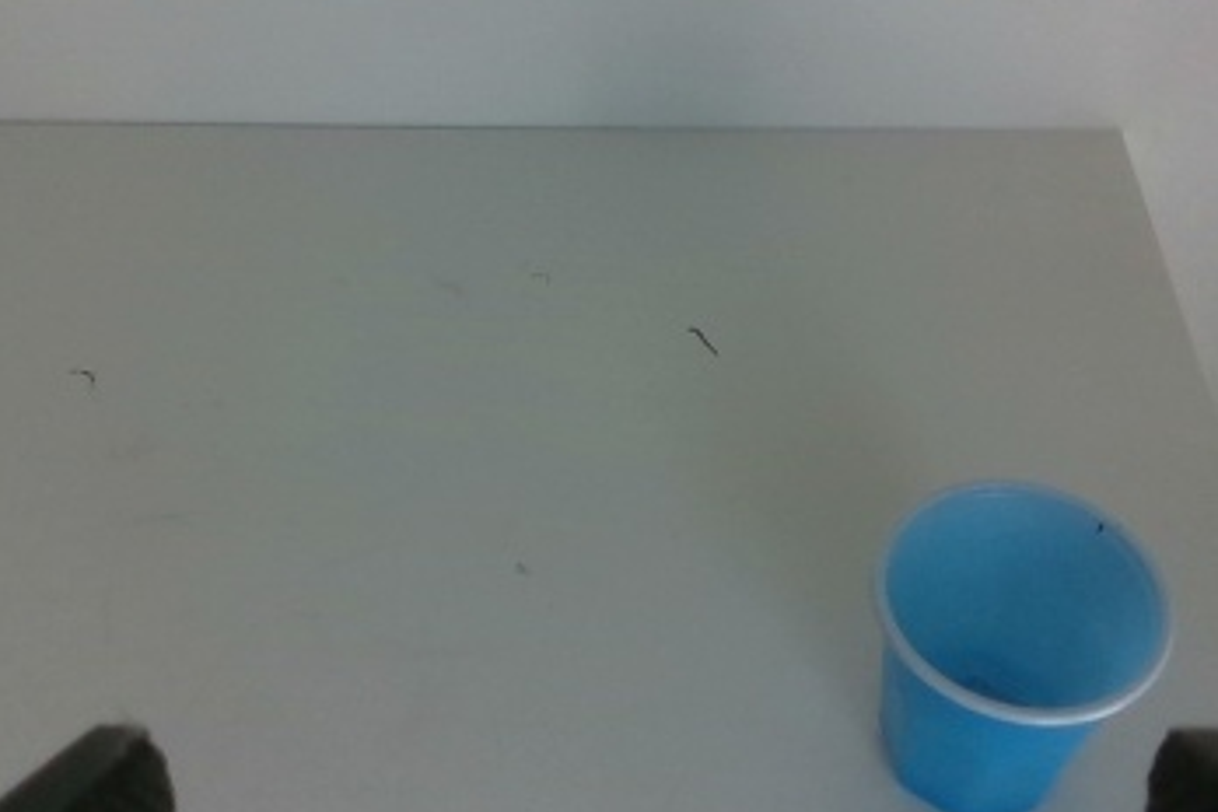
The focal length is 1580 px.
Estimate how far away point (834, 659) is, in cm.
47.1
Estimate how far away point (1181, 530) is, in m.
0.501
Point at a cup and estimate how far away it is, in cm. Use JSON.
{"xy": [1020, 600], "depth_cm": 43.1}
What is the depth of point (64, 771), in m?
0.104
